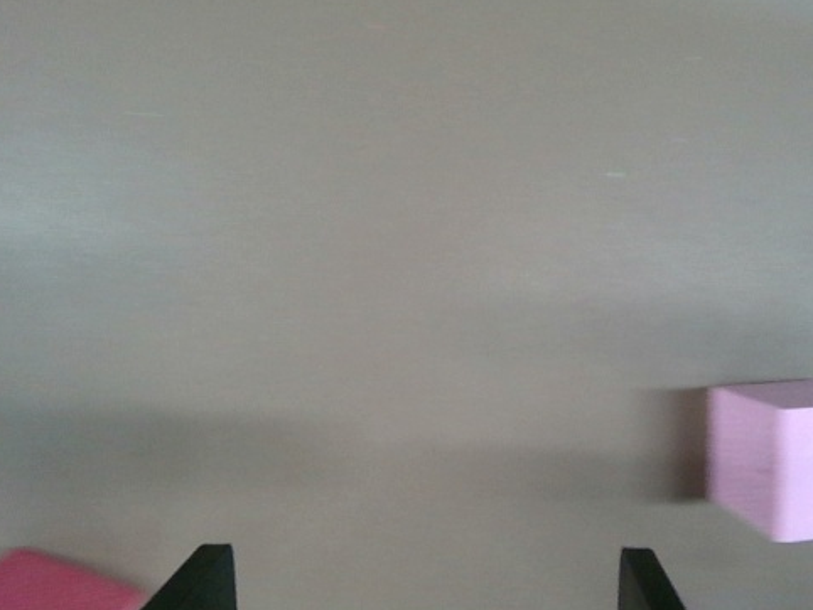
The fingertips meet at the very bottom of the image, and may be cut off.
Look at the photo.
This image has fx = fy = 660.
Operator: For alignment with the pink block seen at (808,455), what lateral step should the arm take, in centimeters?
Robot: Right by 16.0 centimeters
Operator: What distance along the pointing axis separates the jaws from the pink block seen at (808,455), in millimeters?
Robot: 121 millimeters
